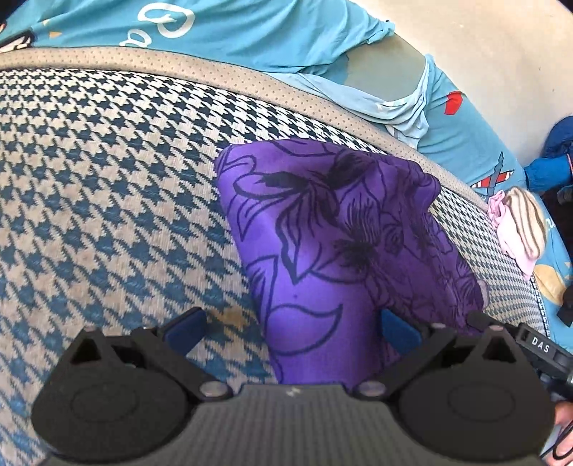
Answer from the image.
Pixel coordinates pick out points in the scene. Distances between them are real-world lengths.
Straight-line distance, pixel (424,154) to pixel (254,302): 18 in.
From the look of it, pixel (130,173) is 7 in from the camera.
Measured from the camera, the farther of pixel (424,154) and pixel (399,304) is pixel (424,154).
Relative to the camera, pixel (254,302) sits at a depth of 6 in.
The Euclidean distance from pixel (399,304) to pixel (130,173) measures 8 in.
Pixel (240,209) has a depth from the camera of 6 in.
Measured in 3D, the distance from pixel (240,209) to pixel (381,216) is 4 in.
